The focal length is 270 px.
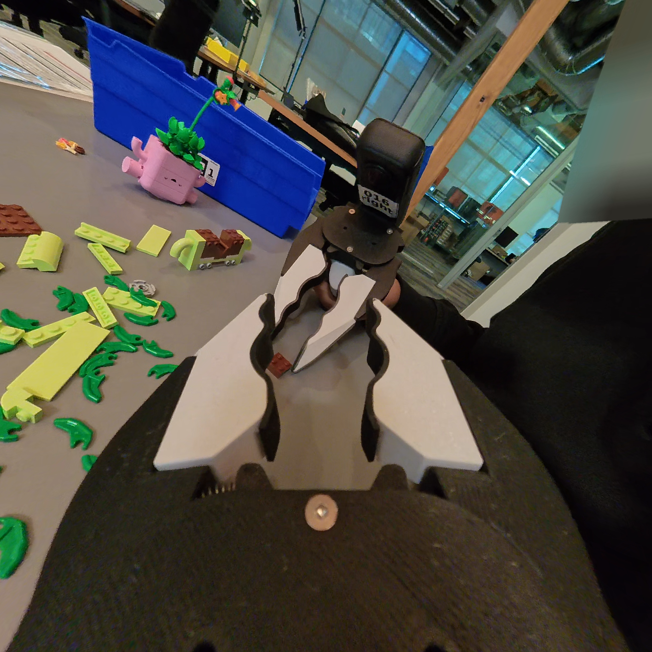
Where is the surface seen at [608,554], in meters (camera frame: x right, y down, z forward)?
(0.153, 0.124, 0.148)

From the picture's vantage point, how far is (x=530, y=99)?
4.338 meters

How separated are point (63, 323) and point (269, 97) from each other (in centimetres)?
165.1

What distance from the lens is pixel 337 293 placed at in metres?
0.256

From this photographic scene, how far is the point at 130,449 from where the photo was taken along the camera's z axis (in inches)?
2.53

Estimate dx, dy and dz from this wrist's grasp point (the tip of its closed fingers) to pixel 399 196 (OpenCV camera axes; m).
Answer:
(0.056, -0.083, 0.053)

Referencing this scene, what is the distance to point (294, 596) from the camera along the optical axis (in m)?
0.041

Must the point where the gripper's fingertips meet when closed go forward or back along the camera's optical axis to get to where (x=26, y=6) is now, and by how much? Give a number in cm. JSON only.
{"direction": "forward", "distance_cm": 145.1}

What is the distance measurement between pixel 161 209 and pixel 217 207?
0.295 feet

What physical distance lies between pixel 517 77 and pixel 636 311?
223.99 inches

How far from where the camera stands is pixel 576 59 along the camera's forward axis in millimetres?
2649

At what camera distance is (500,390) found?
9.94 inches

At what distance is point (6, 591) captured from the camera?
0.288ft

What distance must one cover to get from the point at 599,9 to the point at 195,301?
4.197 metres

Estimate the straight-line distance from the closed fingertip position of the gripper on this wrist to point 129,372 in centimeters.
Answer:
12.0

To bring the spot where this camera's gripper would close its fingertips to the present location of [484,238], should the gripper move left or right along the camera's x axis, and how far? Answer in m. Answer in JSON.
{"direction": "right", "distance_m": 2.094}

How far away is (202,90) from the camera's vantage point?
0.467 m

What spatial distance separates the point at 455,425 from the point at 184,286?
0.229 meters

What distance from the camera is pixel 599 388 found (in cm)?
19.2

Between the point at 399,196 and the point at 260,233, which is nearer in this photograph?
the point at 399,196

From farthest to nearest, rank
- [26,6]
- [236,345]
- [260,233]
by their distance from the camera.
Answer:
[26,6]
[260,233]
[236,345]

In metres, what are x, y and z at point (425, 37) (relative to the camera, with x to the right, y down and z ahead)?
(1.670, -4.840, 4.584)

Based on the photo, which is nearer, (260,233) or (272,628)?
(272,628)

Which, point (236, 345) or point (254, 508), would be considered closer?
point (254, 508)

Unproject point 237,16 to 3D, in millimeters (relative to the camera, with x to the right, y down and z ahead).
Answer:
(-1353, -4747, 4200)

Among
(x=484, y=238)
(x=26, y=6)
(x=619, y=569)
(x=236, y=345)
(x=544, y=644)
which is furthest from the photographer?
(x=484, y=238)

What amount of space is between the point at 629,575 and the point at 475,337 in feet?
0.882
